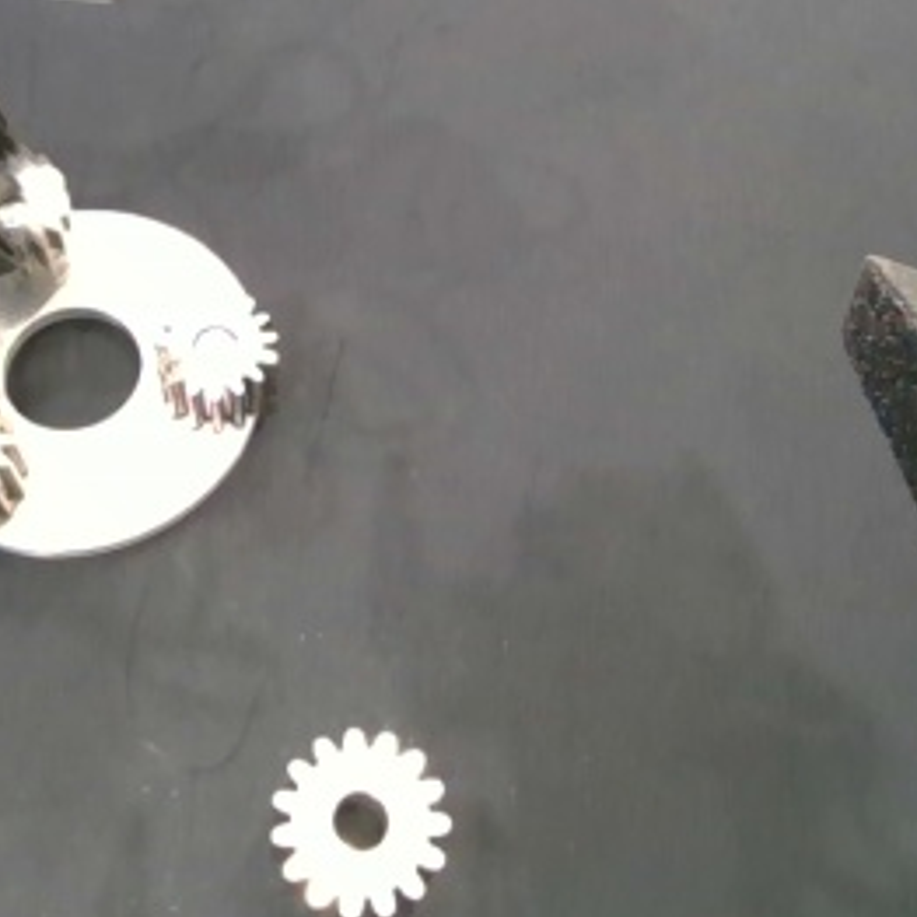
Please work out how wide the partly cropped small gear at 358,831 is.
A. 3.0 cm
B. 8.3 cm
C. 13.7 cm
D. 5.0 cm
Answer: D
